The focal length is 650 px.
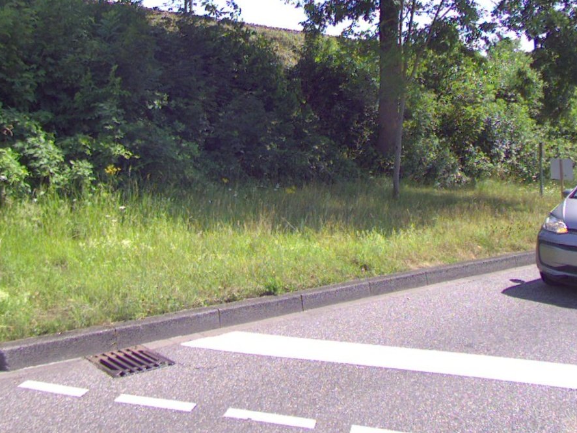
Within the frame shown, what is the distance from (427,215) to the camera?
466 inches

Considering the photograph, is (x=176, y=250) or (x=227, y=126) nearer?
(x=176, y=250)

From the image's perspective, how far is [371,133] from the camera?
20038 mm

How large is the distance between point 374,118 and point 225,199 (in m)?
11.3

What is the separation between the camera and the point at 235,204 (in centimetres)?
1103

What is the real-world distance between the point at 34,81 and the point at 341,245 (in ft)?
20.4

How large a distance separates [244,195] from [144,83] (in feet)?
9.13

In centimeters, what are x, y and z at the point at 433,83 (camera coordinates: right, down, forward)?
(565, -505, 2598)

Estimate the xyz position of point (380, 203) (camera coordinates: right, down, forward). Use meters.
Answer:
(1.73, -0.26, 12.70)

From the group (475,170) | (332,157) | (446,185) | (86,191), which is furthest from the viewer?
(475,170)

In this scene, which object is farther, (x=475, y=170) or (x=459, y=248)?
(x=475, y=170)

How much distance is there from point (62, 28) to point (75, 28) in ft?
0.77

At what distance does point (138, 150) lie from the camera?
402 inches

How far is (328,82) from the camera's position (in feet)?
74.8

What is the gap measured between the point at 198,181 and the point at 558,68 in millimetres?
9059

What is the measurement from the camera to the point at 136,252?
25.0 ft

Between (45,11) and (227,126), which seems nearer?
(45,11)

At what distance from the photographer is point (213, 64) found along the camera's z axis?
16.2 meters

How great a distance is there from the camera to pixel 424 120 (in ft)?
69.2

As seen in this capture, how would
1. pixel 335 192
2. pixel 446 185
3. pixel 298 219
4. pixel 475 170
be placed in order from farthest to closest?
pixel 475 170 → pixel 446 185 → pixel 335 192 → pixel 298 219

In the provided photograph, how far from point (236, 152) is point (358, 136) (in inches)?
295

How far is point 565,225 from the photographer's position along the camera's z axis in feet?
24.6

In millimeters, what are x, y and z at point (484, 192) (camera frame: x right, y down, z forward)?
(4828, -613, 16904)
